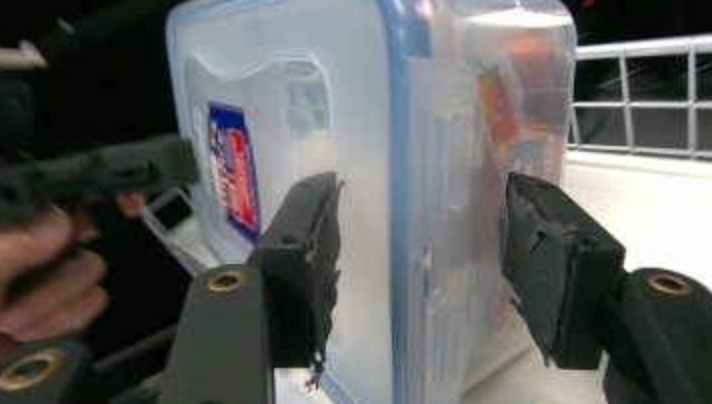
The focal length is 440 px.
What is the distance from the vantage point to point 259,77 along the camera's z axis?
167 millimetres

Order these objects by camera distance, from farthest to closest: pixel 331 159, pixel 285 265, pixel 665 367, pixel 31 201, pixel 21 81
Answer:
1. pixel 21 81
2. pixel 31 201
3. pixel 331 159
4. pixel 285 265
5. pixel 665 367

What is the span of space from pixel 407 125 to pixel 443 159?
0.034 feet

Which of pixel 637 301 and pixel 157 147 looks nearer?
pixel 637 301

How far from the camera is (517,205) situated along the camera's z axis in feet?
0.31

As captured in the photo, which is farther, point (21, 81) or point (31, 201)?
point (21, 81)

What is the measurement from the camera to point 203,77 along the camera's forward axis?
208 mm

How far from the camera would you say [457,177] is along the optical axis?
3.57 inches

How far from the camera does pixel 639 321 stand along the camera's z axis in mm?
62

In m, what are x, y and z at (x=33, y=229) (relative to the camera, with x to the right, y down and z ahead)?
(-0.147, 0.012, 0.206)

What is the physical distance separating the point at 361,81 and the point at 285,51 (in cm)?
5.4

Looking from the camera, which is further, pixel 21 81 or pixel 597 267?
pixel 21 81

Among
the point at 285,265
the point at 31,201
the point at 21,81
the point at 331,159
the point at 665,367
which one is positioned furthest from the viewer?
the point at 21,81

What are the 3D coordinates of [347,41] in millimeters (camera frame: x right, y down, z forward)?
(-2, -36, 96)

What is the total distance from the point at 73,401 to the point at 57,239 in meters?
0.19

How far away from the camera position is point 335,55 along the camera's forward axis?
4.11 inches

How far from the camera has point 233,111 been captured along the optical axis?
19.2cm

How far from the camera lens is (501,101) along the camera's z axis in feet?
0.34

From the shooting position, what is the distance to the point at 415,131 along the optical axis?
0.278ft

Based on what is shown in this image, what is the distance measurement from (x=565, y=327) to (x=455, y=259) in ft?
0.09

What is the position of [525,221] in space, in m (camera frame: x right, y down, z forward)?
(0.036, 0.004, 0.090)

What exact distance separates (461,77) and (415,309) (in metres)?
0.05

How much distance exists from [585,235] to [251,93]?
0.14m
